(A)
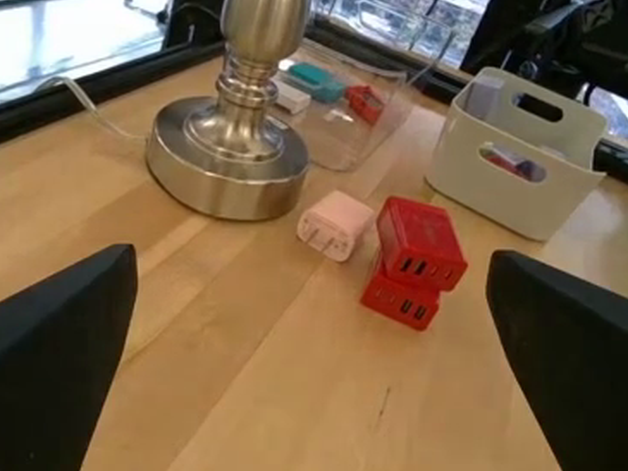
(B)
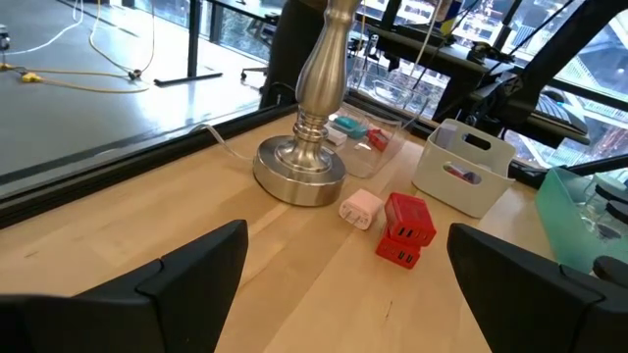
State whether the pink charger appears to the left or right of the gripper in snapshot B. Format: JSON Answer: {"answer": "right"}
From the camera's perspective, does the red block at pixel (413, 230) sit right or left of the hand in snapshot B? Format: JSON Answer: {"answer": "right"}
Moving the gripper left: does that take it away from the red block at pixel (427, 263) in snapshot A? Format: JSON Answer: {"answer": true}
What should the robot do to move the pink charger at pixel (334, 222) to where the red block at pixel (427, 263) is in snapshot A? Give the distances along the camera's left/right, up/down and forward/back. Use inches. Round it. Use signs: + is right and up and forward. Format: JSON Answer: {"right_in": 2, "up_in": -1, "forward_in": -2}
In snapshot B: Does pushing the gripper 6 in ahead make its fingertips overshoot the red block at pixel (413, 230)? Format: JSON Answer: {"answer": false}
